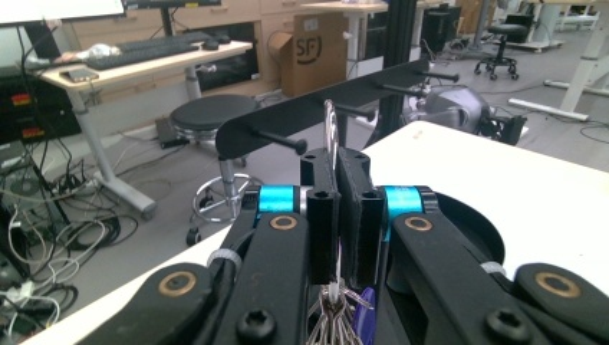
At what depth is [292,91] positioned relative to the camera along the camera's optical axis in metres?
2.528

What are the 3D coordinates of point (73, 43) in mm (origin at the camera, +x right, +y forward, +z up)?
(-1279, 1720, 711)

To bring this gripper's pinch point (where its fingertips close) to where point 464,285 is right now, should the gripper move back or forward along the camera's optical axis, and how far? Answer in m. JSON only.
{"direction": "back", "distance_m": 0.060}

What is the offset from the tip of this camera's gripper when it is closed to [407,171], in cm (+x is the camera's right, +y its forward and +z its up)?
(15.3, 37.5, 0.6)

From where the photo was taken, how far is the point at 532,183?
0.451m

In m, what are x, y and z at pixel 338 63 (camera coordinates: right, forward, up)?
(0.288, 2.547, 0.879)

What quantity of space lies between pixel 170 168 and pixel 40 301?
2.813 feet

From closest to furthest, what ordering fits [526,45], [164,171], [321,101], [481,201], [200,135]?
[321,101]
[481,201]
[200,135]
[164,171]
[526,45]

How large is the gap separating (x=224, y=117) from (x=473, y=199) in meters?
0.782

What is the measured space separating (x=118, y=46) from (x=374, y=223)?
1624 millimetres

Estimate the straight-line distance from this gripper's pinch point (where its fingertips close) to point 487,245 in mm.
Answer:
305

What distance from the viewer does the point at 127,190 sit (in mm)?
1447

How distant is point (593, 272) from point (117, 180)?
67.10 inches

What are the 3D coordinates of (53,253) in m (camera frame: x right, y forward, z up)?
(-0.968, 1.197, -0.320)

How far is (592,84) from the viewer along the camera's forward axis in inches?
99.48

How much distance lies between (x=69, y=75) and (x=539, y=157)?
52.57 inches

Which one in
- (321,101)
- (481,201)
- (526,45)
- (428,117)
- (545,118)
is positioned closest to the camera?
(321,101)

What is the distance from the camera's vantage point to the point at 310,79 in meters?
2.498

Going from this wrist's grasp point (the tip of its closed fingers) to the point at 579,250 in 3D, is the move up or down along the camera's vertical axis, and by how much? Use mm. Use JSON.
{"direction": "down", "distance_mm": 81}

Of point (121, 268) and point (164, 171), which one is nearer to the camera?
point (121, 268)

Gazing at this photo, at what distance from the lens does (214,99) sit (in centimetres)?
115.0

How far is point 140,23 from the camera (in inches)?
74.89

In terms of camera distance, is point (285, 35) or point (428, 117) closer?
point (428, 117)

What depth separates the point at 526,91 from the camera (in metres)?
2.658

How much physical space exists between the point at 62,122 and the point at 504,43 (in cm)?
388.6

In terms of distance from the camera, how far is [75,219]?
53.72 inches

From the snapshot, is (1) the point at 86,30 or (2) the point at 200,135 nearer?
(2) the point at 200,135
